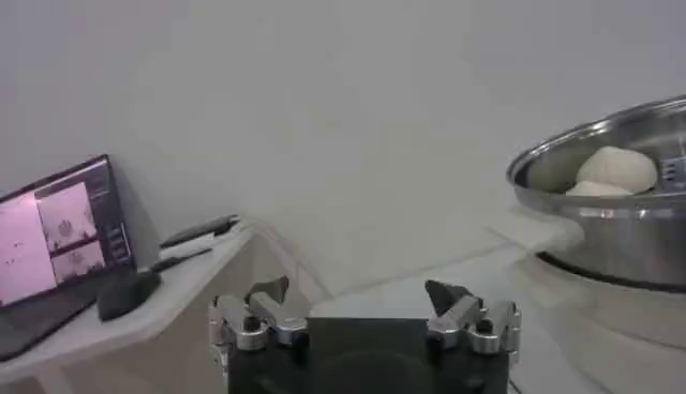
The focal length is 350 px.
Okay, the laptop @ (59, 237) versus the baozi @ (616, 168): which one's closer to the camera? the baozi
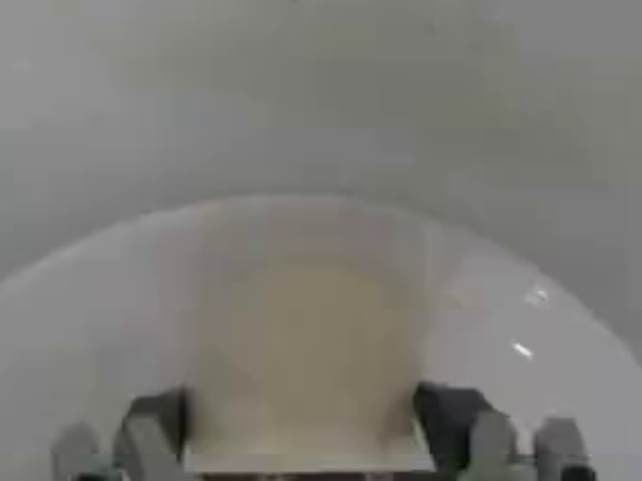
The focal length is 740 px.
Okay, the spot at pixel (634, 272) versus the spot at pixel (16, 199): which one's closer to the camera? the spot at pixel (16, 199)
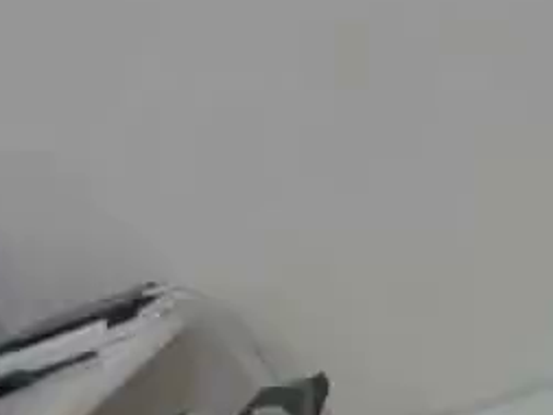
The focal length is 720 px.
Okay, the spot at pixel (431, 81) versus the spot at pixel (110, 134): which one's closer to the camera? the spot at pixel (431, 81)
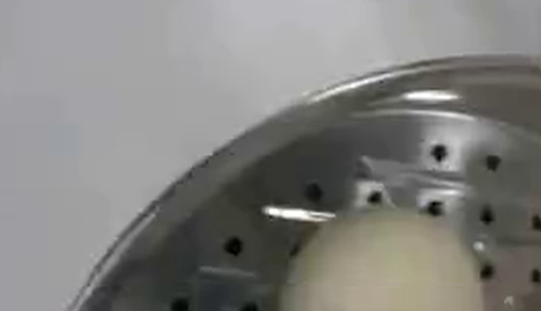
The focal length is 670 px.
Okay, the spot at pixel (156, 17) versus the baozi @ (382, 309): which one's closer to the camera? the baozi @ (382, 309)
